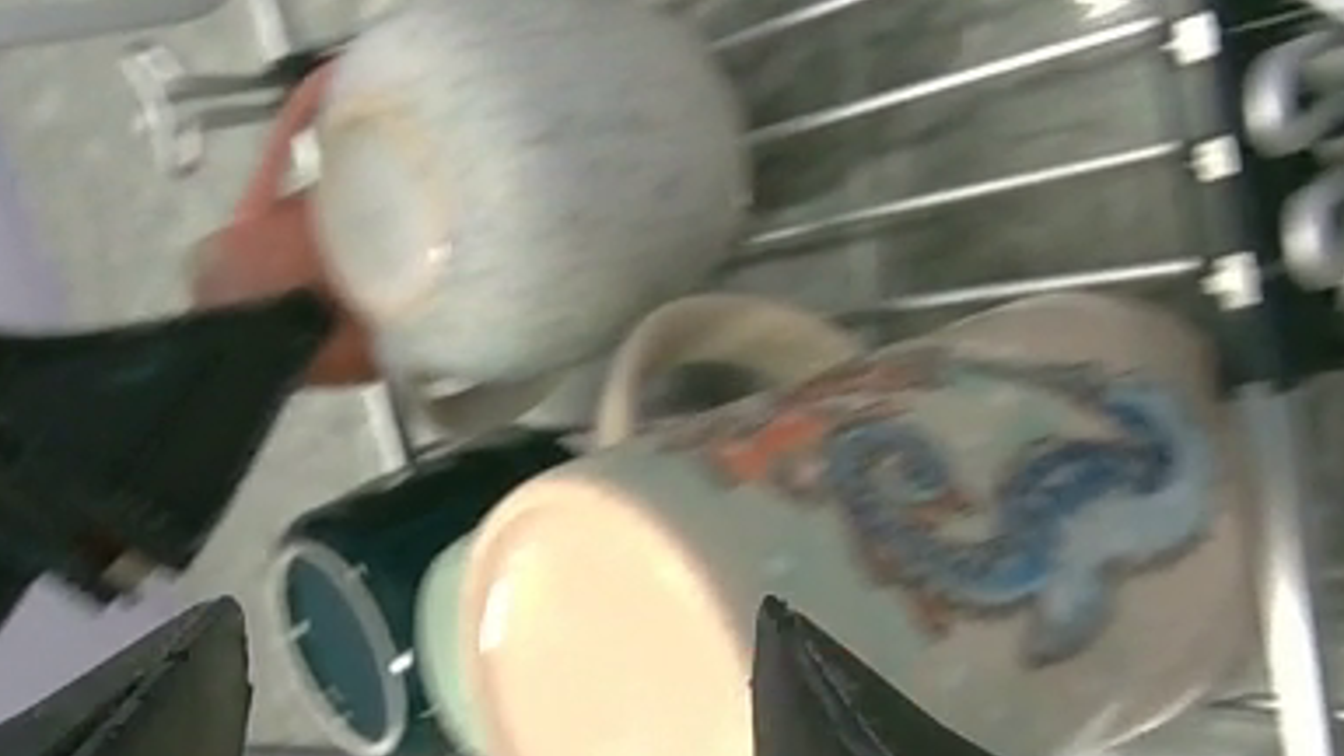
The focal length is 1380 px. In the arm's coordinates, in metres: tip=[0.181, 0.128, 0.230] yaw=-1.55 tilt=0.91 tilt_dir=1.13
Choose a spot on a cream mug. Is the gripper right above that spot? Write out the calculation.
Cream mug: at (999, 498)
Spot straight below the gripper: (1208, 288)
Offset right in the image ≈ -0.001 m
Offset up in the image ≈ -0.022 m
Image right, in the arm's axes = (cos(yaw), sin(yaw)) = (cos(-1.55), sin(-1.55)) = (0.021, -1.000)
Image up, in the arm's axes = (-sin(yaw), cos(yaw)) = (1.000, 0.021)
Move = offset right × image right + offset up × image up = -0.001 × (0.021, -1.000) + (-0.022) × (1.000, 0.021) = (-0.022, 0.001) m
New position = tip + move = (0.181, 0.128) + (-0.022, 0.001) = (0.159, 0.129) m
Distance to move = √((-0.022)² + 0.001²) = 0.022 m
Lined up (within 0.02 m)? 0.022 ≥ 0.02, so no
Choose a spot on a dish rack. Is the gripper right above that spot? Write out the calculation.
Dish rack: at (999, 8)
Spot straight below the gripper: (1208, 288)
Offset right in the image ≈ -0.091 m
Offset up in the image ≈ 0.026 m
Image right, in the arm's axes = (cos(yaw), sin(yaw)) = (cos(-1.55), sin(-1.55)) = (0.021, -1.000)
Image up, in the arm's axes = (-sin(yaw), cos(yaw)) = (1.000, 0.021)
Move = offset right × image right + offset up × image up = -0.091 × (0.021, -1.000) + 0.026 × (1.000, 0.021) = (0.024, 0.092) m
New position = tip + move = (0.181, 0.128) + (0.024, 0.092) = (0.205, 0.220) m
Distance to move = √(0.024² + 0.092²) = 0.095 m
Lined up (within 0.02 m)? 0.095 ≥ 0.02, so no
